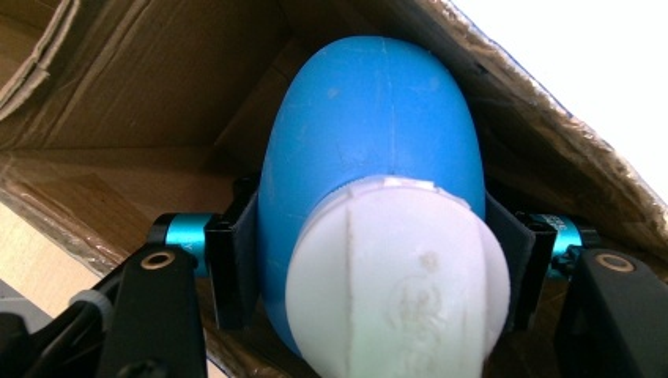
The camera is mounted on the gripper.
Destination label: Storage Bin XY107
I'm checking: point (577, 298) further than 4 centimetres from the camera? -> Yes
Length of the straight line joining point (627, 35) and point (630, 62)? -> 1.7 centimetres
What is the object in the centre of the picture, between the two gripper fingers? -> It is a blue plastic bottle with a white lid.
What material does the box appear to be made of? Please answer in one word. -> Cardboard
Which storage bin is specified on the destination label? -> Storage Bin XY107
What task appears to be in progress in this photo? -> A gripper appears to be picking an item out of a box or placing it into one.
